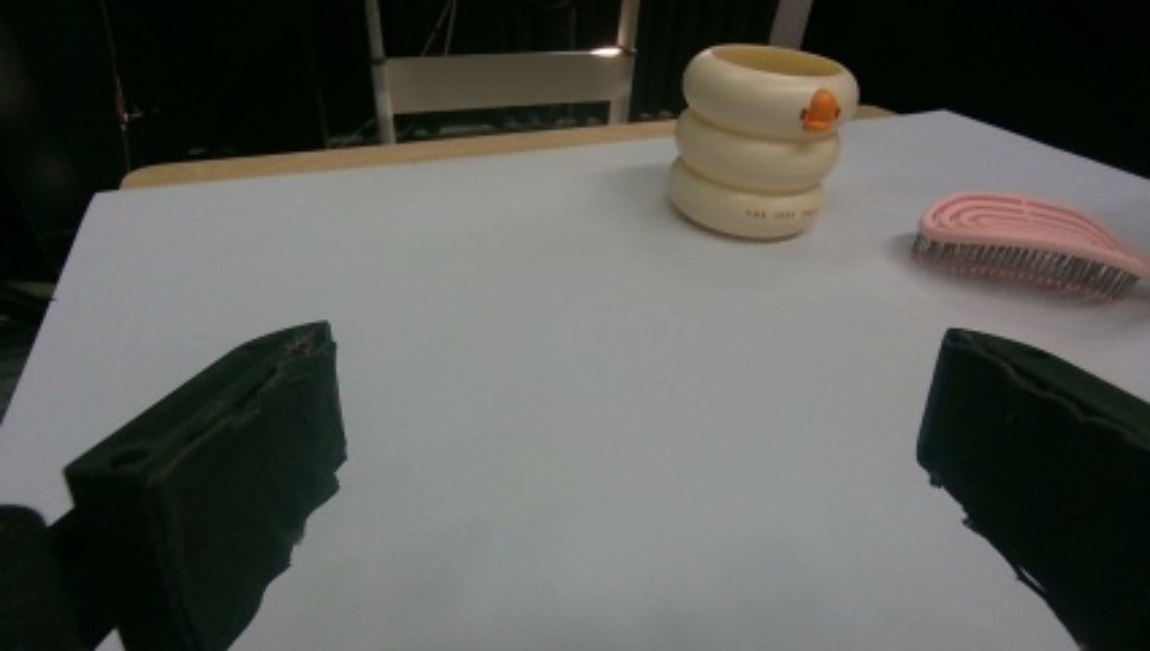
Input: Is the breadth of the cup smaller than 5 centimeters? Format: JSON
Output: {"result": false}
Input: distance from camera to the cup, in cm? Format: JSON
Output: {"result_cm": 33.7}
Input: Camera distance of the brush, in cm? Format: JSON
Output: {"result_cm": 33.8}
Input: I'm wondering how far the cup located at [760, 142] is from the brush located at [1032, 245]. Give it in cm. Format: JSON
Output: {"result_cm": 16.9}
